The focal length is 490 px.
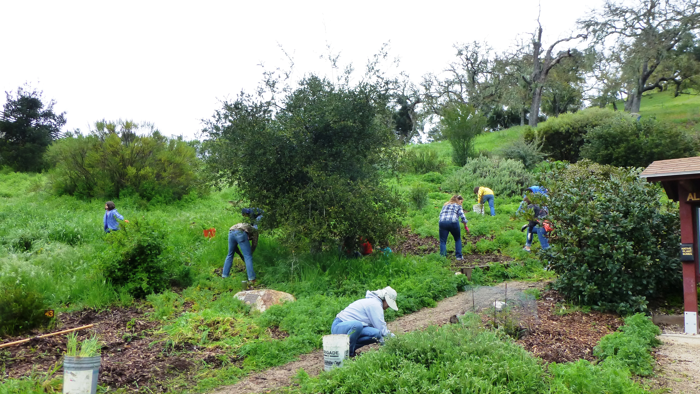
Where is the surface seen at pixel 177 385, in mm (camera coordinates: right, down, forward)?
(-2003, 2196, 5783)

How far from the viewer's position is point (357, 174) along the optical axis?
11439 mm

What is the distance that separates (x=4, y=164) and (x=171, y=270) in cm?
2669

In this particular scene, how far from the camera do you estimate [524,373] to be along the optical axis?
4.71 m

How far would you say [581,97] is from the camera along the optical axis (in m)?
47.9

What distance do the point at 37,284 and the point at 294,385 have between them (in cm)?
623

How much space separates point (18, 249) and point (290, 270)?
7335 mm

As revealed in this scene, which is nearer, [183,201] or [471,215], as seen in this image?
[471,215]

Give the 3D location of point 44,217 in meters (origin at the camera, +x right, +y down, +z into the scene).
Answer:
(-9.76, 0.64, 15.83)

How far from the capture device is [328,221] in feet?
34.5

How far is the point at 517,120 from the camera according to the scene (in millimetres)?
50529

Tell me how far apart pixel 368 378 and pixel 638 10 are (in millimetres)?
38667

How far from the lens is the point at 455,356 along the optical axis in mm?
5003

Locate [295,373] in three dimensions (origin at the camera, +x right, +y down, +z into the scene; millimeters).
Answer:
(-686, 2213, 6244)

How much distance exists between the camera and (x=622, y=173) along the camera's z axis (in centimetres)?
927

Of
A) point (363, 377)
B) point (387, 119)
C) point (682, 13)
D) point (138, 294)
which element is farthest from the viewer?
point (682, 13)

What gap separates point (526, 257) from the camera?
11953mm

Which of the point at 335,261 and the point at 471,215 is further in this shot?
the point at 471,215

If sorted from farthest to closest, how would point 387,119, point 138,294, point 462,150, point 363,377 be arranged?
point 462,150
point 387,119
point 138,294
point 363,377

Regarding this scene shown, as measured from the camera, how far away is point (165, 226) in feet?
46.5

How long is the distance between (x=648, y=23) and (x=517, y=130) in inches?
452

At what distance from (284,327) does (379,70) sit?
6.65 m

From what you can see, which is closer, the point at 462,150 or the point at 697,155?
the point at 697,155
